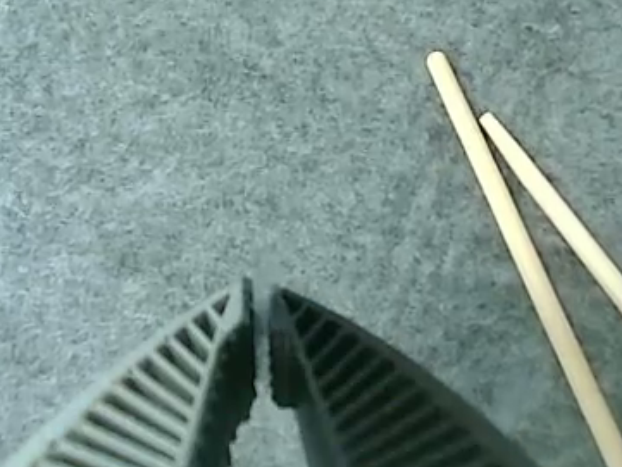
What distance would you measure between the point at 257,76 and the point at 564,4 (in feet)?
0.288

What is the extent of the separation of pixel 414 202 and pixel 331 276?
0.095 ft

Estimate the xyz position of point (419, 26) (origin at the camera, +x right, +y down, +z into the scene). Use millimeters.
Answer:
(31, -58, 216)

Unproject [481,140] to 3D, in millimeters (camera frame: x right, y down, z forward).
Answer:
(44, -24, 201)

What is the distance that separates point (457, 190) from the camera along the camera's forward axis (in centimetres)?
20.2

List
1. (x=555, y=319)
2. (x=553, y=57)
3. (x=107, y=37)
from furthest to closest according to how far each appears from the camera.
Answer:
1. (x=107, y=37)
2. (x=553, y=57)
3. (x=555, y=319)

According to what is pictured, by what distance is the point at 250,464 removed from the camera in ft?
0.627

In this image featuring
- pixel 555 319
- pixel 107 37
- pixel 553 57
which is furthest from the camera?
pixel 107 37

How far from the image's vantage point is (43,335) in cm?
20.9

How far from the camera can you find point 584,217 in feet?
0.638

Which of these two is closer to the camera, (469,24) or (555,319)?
(555,319)

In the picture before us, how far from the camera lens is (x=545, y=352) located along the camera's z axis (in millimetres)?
187

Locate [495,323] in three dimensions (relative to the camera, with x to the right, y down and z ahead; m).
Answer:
(0.045, 0.022, 0.191)

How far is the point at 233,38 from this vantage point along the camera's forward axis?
0.737 ft

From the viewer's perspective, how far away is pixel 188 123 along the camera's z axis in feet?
0.720

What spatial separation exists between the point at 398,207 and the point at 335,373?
3.92 inches

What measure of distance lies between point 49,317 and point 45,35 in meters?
0.088

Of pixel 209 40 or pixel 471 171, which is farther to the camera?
pixel 209 40

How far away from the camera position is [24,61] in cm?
23.4

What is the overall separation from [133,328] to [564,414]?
108mm

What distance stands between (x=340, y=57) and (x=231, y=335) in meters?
0.121

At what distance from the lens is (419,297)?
0.642 feet
